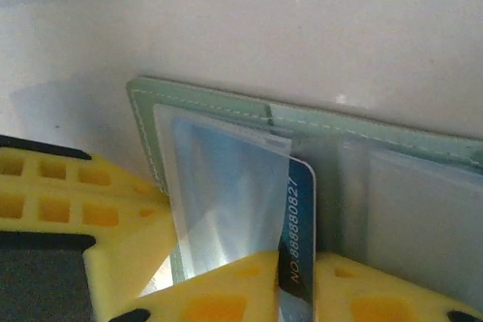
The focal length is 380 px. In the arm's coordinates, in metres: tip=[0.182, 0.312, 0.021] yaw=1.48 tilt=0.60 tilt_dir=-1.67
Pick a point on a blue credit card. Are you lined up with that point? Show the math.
Blue credit card: pixel (297, 242)
Spot straight below the gripper: (297, 270)
Offset right in the picture ≈ 0.001 m
Offset up in the picture ≈ 0.009 m
Picture right, in the arm's axes = (cos(yaw), sin(yaw)) = (cos(1.48), sin(1.48)) = (0.091, 0.996)
Picture up, in the arm's axes = (-sin(yaw), cos(yaw)) = (-0.996, 0.091)
Move = offset right × picture right + offset up × picture up = 0.001 × (0.091, 0.996) + 0.009 × (-0.996, 0.091) = (-0.009, 0.002) m
Goal = tip + move = (0.182, 0.312) + (-0.009, 0.002) = (0.173, 0.314) m
Length of the move = √((-0.009)² + 0.002²) = 0.009 m
Lined up (within 0.02 m)? 0.009 < 0.02, so yes
